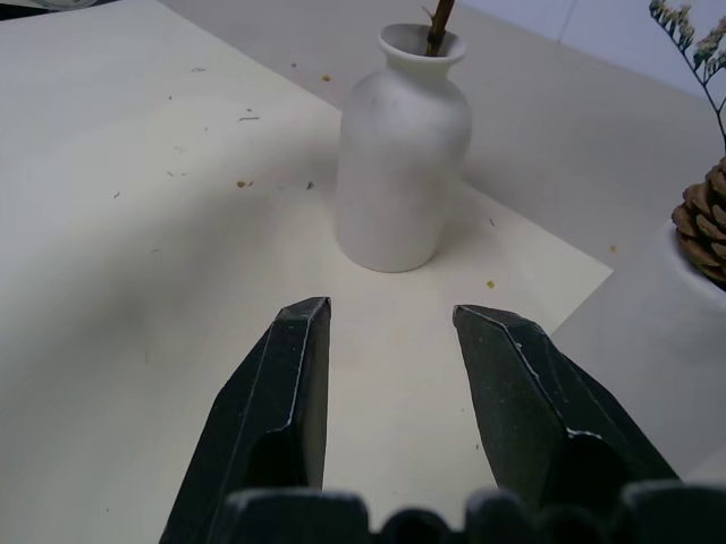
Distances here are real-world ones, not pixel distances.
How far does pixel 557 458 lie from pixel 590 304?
0.436ft

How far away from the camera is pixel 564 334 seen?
0.190 meters

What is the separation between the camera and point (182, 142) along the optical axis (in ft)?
1.248

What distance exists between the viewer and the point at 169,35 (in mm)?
527

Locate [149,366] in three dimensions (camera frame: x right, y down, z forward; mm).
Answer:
(-110, 51, 236)

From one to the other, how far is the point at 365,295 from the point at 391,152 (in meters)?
0.095

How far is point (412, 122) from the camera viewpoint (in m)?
0.234

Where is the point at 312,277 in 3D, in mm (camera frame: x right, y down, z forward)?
(-29, 5, 296)

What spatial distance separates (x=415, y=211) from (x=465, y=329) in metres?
0.177

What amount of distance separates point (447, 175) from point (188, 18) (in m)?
0.495

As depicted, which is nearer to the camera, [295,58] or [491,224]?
[491,224]

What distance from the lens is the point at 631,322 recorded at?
5.99 inches

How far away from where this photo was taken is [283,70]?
0.497 meters

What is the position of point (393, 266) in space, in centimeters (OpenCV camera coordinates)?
(2.4, -0.2, 30.2)

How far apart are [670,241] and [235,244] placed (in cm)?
24.7

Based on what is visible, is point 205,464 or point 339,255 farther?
point 339,255

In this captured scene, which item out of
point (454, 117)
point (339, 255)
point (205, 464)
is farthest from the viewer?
point (339, 255)

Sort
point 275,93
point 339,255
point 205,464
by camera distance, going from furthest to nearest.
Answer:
point 275,93, point 339,255, point 205,464

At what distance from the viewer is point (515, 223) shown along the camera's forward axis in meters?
0.363

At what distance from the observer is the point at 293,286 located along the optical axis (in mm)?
289

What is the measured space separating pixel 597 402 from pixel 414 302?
230mm

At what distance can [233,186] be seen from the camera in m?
0.348

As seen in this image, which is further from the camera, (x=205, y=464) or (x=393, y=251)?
(x=393, y=251)
